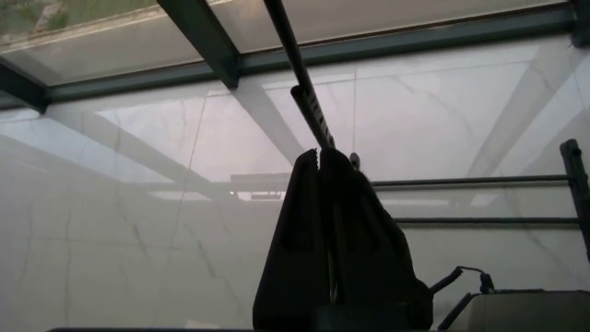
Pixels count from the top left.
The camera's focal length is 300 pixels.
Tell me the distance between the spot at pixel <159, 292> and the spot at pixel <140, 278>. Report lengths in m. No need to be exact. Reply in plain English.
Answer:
distance from the spot at pixel <159, 292> to the spot at pixel <140, 278> is roughly 0.1 m
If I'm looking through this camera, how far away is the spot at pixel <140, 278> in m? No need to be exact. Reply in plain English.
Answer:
The distance between the lens and the spot at pixel <140, 278> is 1.2 m.
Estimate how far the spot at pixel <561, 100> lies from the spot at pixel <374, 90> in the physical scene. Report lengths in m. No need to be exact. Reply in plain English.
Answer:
The actual distance between the spot at pixel <374, 90> and the spot at pixel <561, 100> is close to 0.7 m.
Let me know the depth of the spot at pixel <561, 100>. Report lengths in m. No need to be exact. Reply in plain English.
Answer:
The camera depth at the spot at pixel <561, 100> is 1.1 m.
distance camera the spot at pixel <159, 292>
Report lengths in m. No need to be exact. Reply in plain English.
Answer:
The range from the camera to the spot at pixel <159, 292> is 1.2 m.
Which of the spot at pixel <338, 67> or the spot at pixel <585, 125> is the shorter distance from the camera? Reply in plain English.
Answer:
The nearer to the camera, of the spot at pixel <338, 67> and the spot at pixel <585, 125>, is the spot at pixel <585, 125>.
